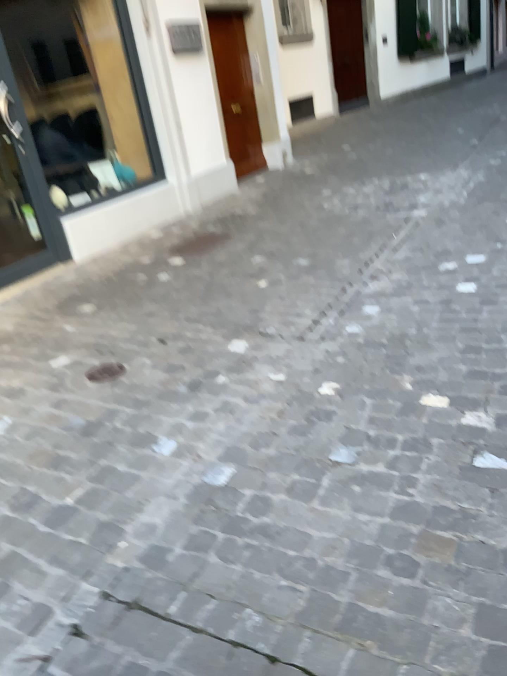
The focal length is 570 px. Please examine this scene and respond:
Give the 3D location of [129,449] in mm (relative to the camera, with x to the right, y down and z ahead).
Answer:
(-471, 454, 2172)

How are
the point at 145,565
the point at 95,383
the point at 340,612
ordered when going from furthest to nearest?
the point at 95,383
the point at 145,565
the point at 340,612

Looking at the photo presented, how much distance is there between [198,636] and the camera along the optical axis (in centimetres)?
141

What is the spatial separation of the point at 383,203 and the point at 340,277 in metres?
1.60

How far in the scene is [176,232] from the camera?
486cm

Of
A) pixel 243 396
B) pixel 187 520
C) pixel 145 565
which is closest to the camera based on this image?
pixel 145 565

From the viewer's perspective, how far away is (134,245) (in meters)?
4.69

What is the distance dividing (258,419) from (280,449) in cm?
22

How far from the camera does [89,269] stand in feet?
14.1

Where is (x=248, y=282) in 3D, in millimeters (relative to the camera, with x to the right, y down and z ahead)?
(-25, -304, 3576)

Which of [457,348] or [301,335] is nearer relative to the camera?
[457,348]

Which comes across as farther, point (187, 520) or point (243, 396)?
point (243, 396)

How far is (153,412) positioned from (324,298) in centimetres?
127

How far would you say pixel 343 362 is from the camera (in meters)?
2.52

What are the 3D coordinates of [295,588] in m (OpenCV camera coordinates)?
(0.11, 0.67, 1.48)

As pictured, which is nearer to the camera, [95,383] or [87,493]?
[87,493]

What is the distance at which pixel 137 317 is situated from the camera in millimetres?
3350

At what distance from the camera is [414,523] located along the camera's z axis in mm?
1596

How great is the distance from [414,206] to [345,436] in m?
3.01

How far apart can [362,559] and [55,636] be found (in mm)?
835

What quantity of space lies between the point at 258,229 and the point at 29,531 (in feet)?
10.5

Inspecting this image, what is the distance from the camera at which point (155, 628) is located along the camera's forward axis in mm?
1455

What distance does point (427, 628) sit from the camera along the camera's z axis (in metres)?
1.31
